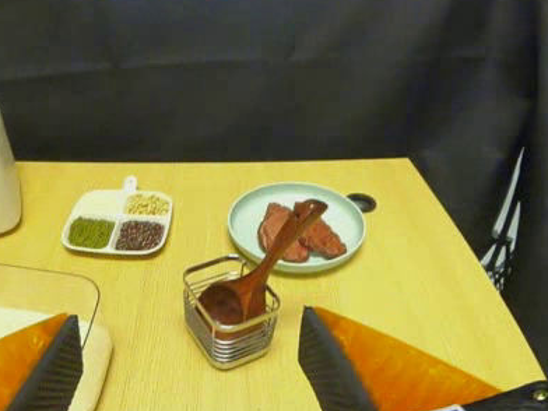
(1) For the chopstick holder at (x=232, y=327) and point (x=357, y=132), which is farther from the camera?
Solution: point (x=357, y=132)
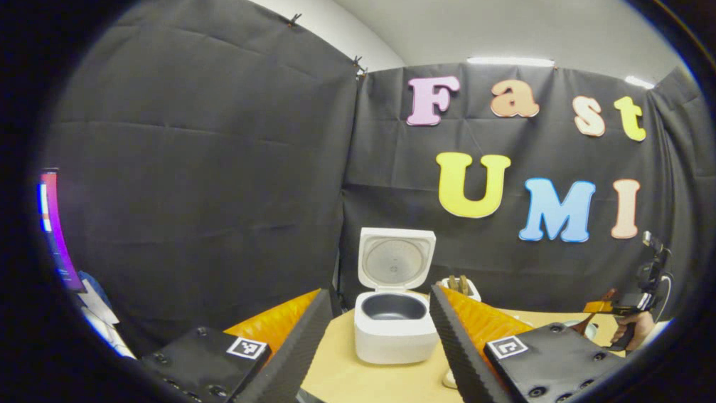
(2) For point (x=271, y=316) and point (x=385, y=135), which is farther from the camera?
Solution: point (x=385, y=135)
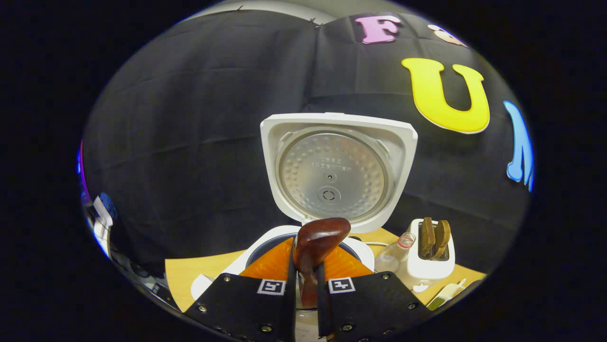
(3) For the dark wooden spoon at (x=318, y=240) and the white rice cooker at (x=339, y=166), which is farther from the camera?
Solution: the white rice cooker
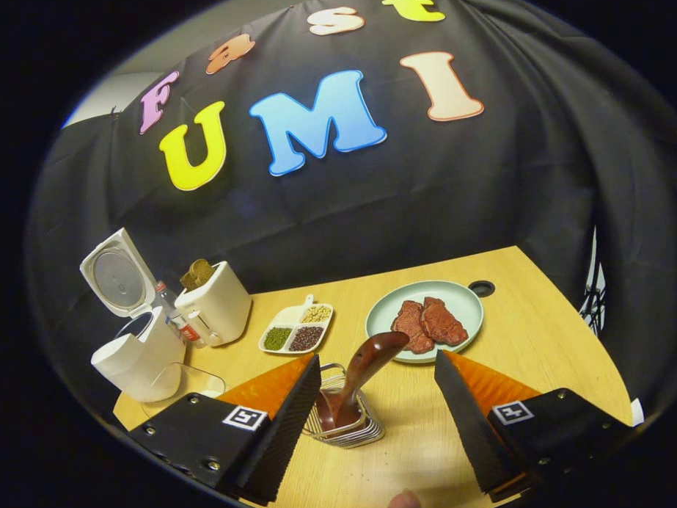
(4) For the wooden table at (x=527, y=335) and point (x=521, y=368), which is farther from the camera?
Solution: the wooden table at (x=527, y=335)
